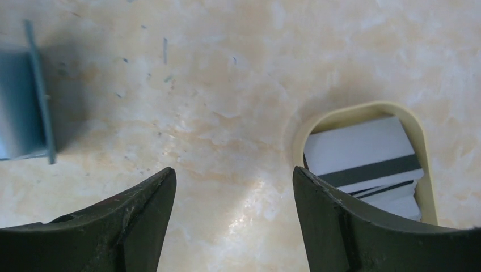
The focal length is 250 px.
What is the lateral distance, with direction, from the gripper tips to the beige tray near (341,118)? Measure in mm. Tell me briefly.
About 101 mm right, I think.
What advance is still needed to bring the fingertips level with the beige tray? Measure in mm. Tell me briefly.
Close to 84 mm.
